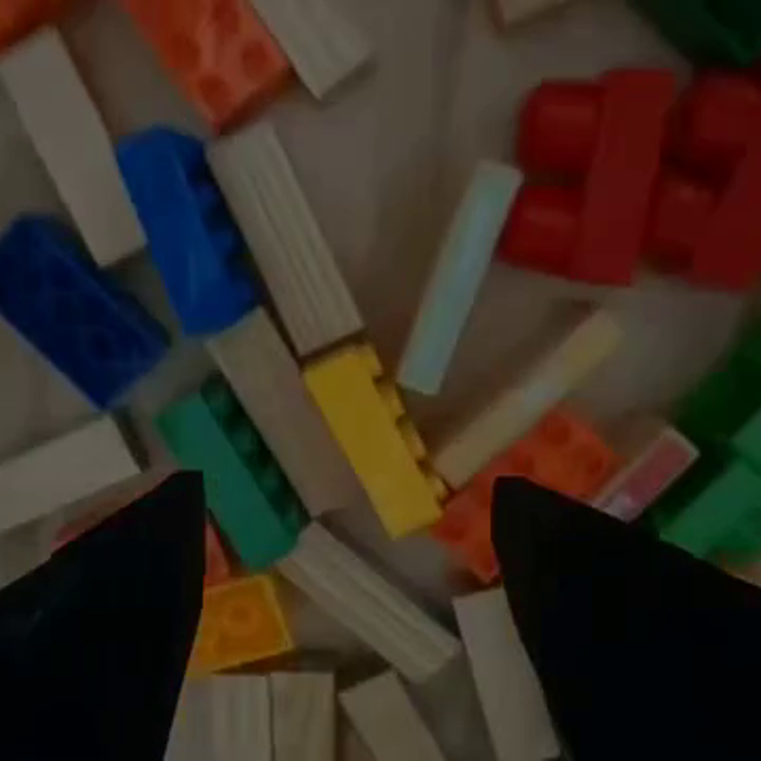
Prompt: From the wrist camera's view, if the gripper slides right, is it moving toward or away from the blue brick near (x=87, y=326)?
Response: away from

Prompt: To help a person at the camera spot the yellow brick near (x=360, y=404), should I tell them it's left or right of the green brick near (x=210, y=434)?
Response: right

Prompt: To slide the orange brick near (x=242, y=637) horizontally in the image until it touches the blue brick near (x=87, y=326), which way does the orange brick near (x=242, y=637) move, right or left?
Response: left

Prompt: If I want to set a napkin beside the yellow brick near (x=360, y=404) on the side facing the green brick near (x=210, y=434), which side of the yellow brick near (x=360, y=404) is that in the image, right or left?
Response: left

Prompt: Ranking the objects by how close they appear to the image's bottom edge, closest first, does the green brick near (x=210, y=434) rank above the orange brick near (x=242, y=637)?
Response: no

